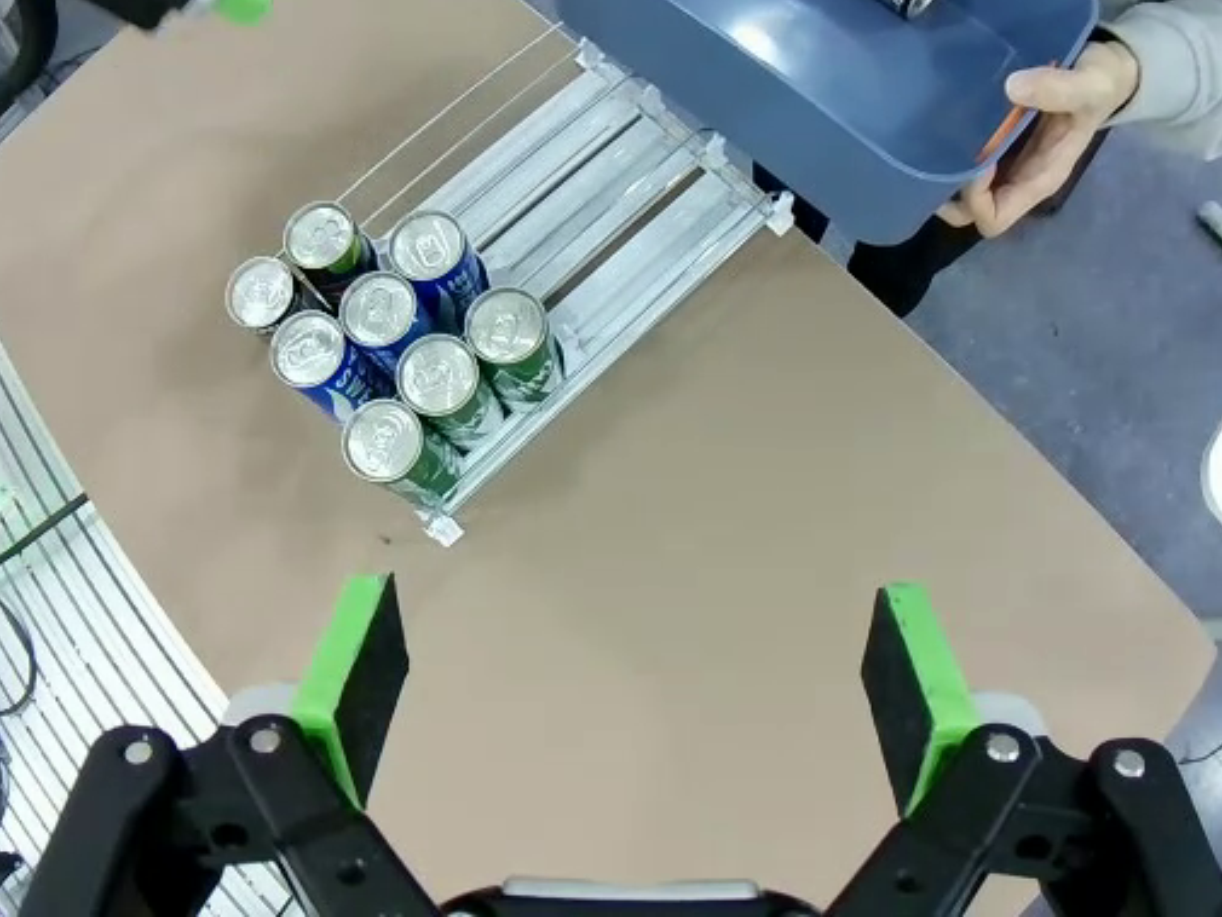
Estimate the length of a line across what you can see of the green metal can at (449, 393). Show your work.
Actual span ≈ 4.6 cm
Edge pixels: (426, 420), (475, 364)
Span in the image = √((475 - 426)² + (420 - 364)²) = 74 px
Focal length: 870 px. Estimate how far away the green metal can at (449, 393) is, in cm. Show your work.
Depth = focal length × actual span / span in the image = 870 × 4.6 / 74 = 54.1 cm
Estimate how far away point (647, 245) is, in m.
0.69
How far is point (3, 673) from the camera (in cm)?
72.7
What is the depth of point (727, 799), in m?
0.58
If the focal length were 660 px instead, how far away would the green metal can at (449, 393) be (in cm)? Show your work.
Depth = focal length × actual span / span in the image = 660 × 4.6 / 74 = 41.0 cm
